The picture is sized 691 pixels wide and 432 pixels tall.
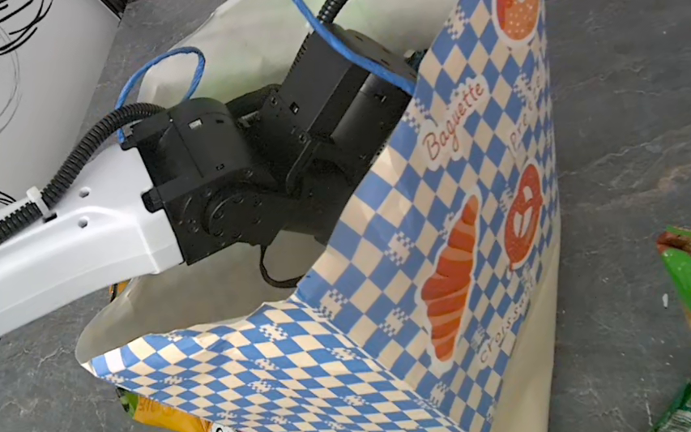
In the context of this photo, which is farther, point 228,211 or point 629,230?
point 629,230

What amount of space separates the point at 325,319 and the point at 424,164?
0.066m

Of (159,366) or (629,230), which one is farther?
(629,230)

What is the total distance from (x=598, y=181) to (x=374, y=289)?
1.164ft

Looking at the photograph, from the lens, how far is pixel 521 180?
0.909ft

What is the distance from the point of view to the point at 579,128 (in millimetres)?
518

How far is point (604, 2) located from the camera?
55.1 cm

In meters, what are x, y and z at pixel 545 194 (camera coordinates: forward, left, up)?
(0.326, -0.101, 0.011)

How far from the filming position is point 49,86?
835 mm

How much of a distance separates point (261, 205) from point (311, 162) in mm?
43

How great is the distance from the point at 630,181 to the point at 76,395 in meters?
0.612

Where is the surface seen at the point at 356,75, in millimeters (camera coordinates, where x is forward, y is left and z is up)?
(304, -3, 72)

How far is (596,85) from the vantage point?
1.727 feet

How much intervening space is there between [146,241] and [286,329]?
0.418ft

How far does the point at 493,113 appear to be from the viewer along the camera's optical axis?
0.801ft

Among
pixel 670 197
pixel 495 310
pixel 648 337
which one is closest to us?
pixel 495 310

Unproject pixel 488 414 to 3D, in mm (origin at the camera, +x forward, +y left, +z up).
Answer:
(287, -64, -89)

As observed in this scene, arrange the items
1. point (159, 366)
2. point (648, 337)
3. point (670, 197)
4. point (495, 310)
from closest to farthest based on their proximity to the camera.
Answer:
point (159, 366) → point (495, 310) → point (648, 337) → point (670, 197)

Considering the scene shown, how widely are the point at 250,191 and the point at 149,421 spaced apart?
1.175 ft

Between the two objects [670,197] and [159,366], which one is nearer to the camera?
[159,366]

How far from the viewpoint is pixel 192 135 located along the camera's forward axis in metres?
0.294

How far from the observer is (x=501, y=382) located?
30.2 cm

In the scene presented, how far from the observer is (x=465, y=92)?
0.731 feet
